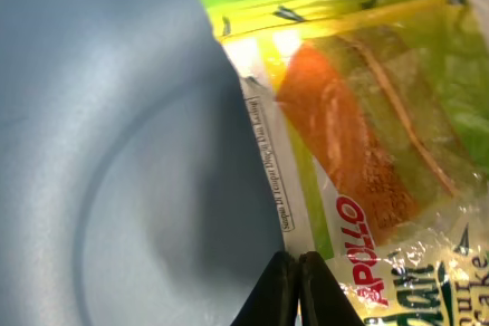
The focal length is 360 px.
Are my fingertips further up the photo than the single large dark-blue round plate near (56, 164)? No.
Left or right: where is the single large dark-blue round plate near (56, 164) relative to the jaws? Looks like left.
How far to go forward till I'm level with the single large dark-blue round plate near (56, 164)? Still 9 millimeters.
